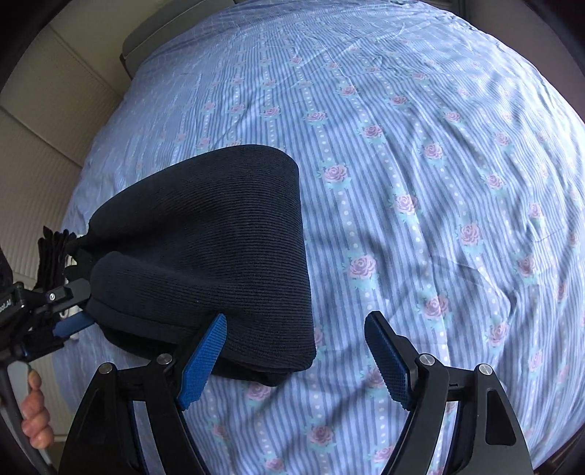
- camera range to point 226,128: 0.26 meters
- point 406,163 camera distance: 0.18 meters
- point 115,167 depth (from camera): 0.38 meters
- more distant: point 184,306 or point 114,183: point 114,183
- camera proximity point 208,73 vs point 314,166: point 314,166
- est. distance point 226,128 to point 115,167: 0.35 meters
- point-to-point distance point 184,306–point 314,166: 0.16 meters
